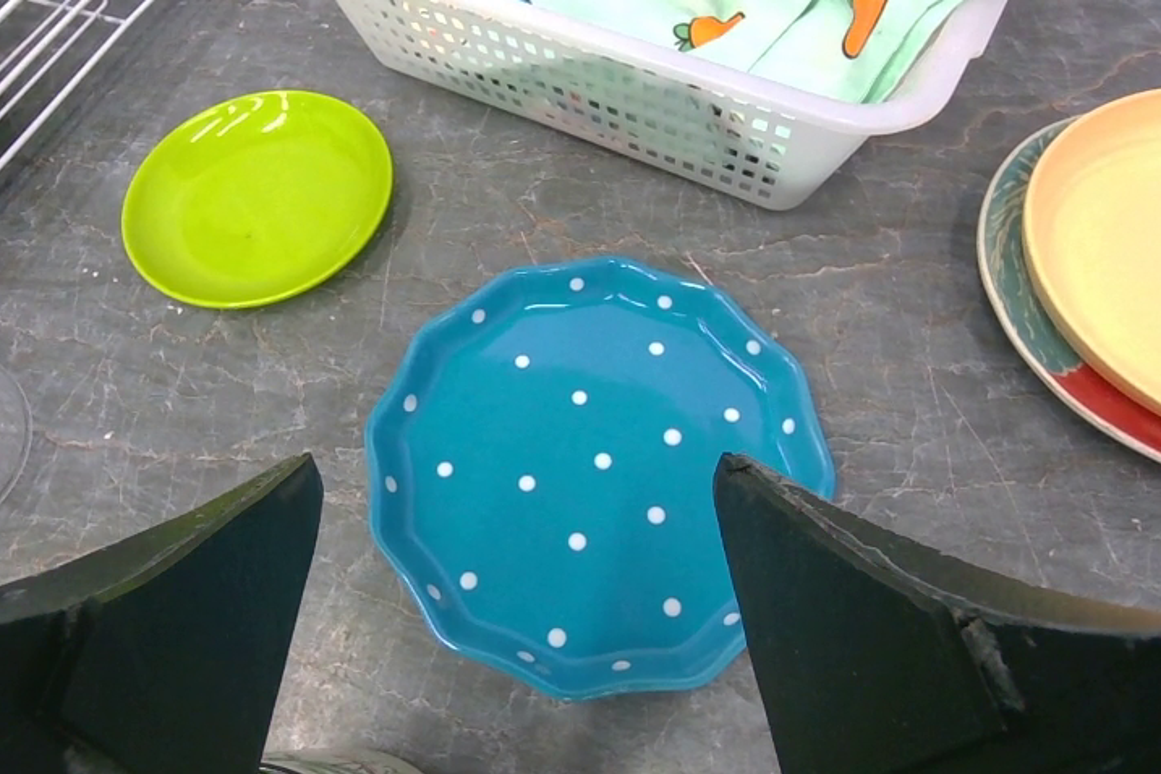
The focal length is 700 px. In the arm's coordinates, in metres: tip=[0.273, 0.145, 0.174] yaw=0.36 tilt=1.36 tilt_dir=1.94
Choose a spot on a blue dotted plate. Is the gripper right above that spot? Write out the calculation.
Blue dotted plate: pixel (598, 470)
Going straight down, the gripper lands at: (543, 603)
Error right in the image ≈ 0.026 m
Error up in the image ≈ 0.057 m
Image right, in the arm's axes = (cos(yaw), sin(yaw)) = (cos(0.36), sin(0.36)) = (0.936, 0.352)
Image up, in the arm's axes = (-sin(yaw), cos(yaw)) = (-0.352, 0.936)
Move = error right × image right + error up × image up = 0.026 × (0.936, 0.352) + 0.057 × (-0.352, 0.936) = (0.004, 0.063) m
New position = tip + move = (0.273, 0.145) + (0.004, 0.063) = (0.277, 0.208) m
Length of the move = √(0.004² + 0.063²) = 0.063 m
Lined up (within 0.02 m)? 0.063 ≥ 0.02, so no
